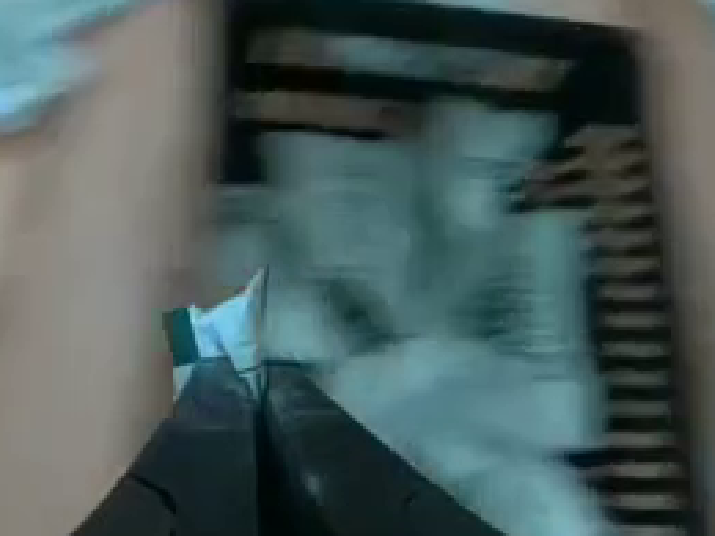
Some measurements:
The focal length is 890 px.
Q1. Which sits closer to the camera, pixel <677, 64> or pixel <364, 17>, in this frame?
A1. Pixel <364, 17>

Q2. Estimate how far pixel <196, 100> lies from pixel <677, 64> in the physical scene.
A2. 0.160 m

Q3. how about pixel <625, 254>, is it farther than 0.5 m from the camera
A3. Nope

